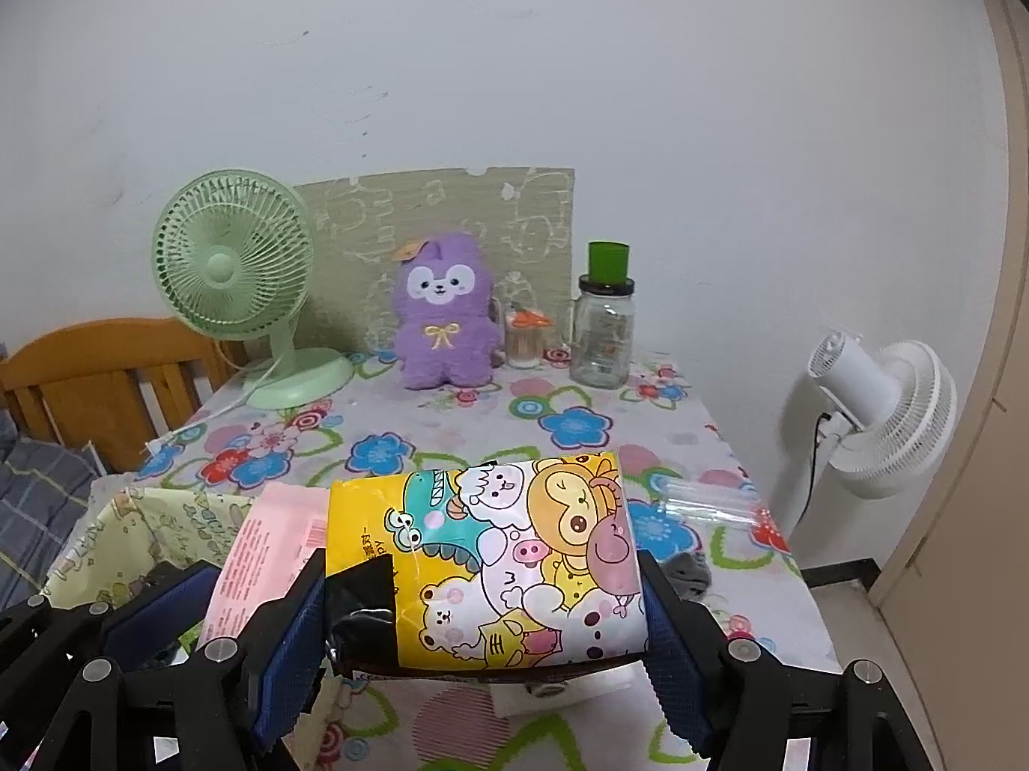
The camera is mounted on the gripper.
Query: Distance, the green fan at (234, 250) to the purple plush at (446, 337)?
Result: 285 millimetres
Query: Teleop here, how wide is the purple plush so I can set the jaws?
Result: 123 millimetres
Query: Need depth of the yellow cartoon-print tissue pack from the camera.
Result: 96 millimetres
